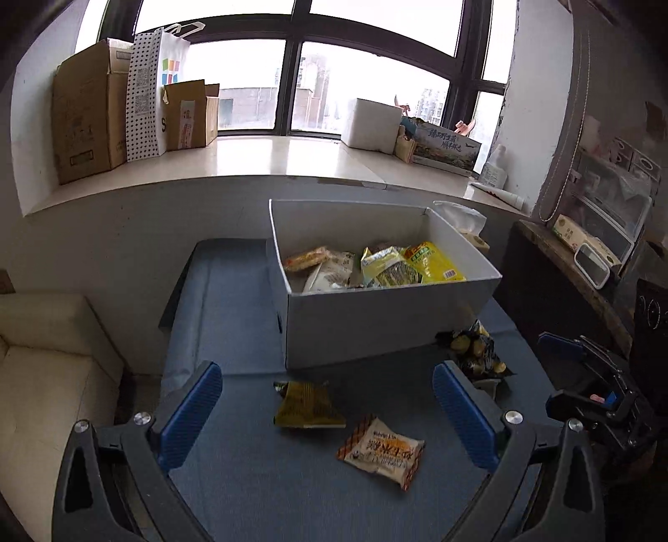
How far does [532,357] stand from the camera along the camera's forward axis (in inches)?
13.69

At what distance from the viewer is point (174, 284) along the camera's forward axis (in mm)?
513

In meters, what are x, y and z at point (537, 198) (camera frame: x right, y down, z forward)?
(0.657, -0.286, 0.575)

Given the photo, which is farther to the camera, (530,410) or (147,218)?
(147,218)

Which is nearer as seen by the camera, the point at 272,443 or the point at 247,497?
the point at 247,497

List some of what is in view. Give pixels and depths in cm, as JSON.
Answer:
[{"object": "white snack-filled box", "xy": [376, 325], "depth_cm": 27.3}, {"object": "blue table", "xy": [234, 325], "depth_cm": 32.3}]

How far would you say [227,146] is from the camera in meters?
0.60

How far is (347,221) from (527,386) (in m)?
0.41

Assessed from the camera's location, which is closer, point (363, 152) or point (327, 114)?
point (363, 152)

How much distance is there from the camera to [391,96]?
2.480 feet

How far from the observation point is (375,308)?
250 mm

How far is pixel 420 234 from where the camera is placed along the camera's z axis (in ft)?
1.51

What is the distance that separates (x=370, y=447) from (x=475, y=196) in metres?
0.66

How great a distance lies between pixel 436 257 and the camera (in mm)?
399

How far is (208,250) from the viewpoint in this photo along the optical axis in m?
0.44

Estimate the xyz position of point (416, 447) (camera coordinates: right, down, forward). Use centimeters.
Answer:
(8.7, 16.0, 21.2)

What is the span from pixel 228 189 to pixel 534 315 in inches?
58.77

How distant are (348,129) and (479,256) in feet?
2.14
